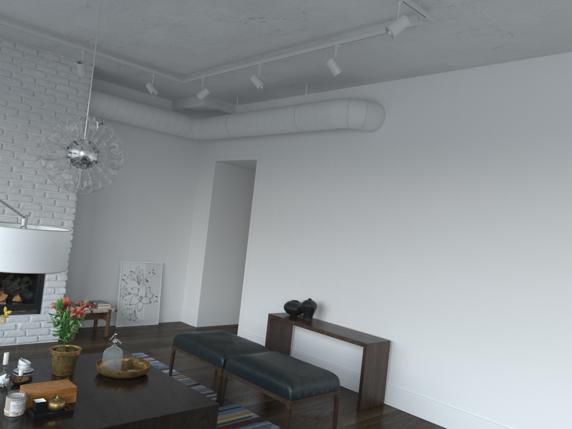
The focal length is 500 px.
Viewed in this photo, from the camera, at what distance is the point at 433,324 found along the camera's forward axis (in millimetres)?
4533

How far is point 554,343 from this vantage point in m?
3.80

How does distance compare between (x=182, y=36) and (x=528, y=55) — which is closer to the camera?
(x=528, y=55)

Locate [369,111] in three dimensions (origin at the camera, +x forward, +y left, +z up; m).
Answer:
(5.03, -0.85, 1.05)

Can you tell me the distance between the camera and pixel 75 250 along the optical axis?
20.8ft

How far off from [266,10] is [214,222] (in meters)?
4.01

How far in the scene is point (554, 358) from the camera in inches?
149

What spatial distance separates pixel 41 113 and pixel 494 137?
4.64 meters

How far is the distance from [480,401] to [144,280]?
15.2ft

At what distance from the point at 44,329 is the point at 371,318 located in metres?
3.63

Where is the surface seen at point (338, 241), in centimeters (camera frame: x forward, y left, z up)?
(543, -58, -29)

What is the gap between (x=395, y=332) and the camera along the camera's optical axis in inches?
189

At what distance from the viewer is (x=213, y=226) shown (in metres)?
7.31

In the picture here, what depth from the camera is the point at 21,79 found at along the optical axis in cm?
526

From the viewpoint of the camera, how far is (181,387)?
347 cm

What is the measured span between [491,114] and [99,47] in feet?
12.8

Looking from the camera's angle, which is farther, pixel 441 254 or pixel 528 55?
pixel 441 254

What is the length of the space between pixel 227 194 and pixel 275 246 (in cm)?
166

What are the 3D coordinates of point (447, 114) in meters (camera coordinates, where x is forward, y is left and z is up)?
(4.63, -1.51, 0.94)

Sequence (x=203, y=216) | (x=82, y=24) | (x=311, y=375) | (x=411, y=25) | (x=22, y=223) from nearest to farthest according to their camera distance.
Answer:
(x=22, y=223)
(x=411, y=25)
(x=311, y=375)
(x=82, y=24)
(x=203, y=216)

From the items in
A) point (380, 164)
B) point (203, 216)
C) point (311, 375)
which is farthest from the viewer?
point (203, 216)

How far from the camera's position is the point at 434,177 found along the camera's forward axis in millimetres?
4668

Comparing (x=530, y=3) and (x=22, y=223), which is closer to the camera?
(x=22, y=223)
